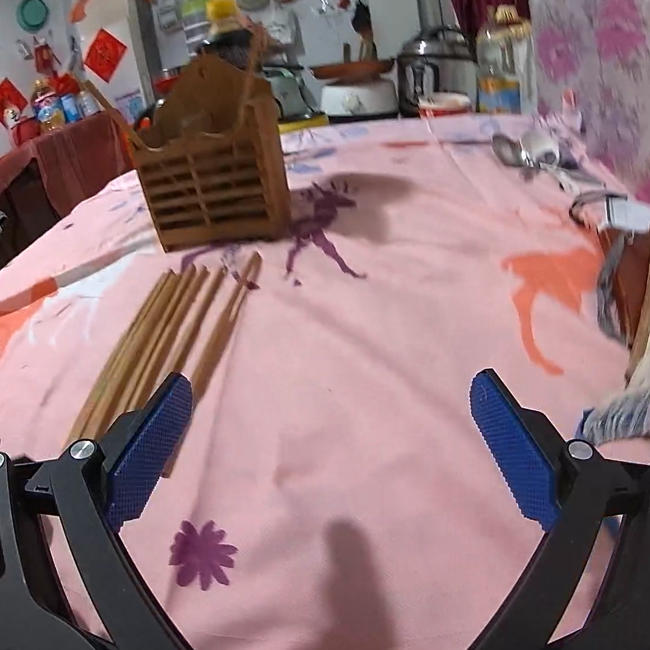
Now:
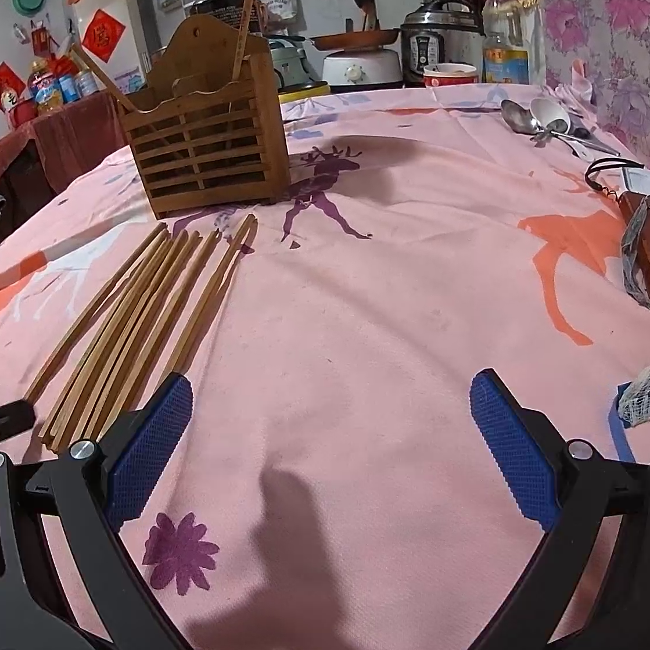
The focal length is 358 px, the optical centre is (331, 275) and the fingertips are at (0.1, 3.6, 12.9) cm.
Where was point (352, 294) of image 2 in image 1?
[350, 329]
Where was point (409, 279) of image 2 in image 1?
[402, 316]
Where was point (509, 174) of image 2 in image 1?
[496, 212]
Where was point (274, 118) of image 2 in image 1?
[277, 160]
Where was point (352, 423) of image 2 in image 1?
[353, 442]
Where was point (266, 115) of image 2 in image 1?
[270, 158]
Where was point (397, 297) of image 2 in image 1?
[391, 333]
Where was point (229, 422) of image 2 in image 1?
[244, 441]
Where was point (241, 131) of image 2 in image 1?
[246, 172]
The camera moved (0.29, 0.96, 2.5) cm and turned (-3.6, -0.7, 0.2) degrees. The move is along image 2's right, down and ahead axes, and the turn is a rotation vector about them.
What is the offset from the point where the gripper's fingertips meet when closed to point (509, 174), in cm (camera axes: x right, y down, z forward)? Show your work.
In image 1: (496, 212)
Lens distortion: too large to triangulate
Depth ≈ 28.5 cm
Right of the camera ≈ 16.0 cm
Down from the camera ≈ -9.1 cm
Offset = (right, down, depth) - fingertips = (16.0, -9.1, 28.5) - (0.1, 3.6, 12.9) = (15.9, -12.7, 15.6) cm
Between the fingers? no
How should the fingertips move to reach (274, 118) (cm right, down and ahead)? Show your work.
In image 1: (277, 160)
Lens distortion: too large to triangulate
Depth ≈ 31.1 cm
Right of the camera ≈ -5.4 cm
Down from the camera ≈ -14.8 cm
Offset = (right, down, depth) - fingertips = (-5.4, -14.8, 31.1) - (0.1, 3.6, 12.9) = (-5.5, -18.4, 18.2) cm
Between the fingers? no
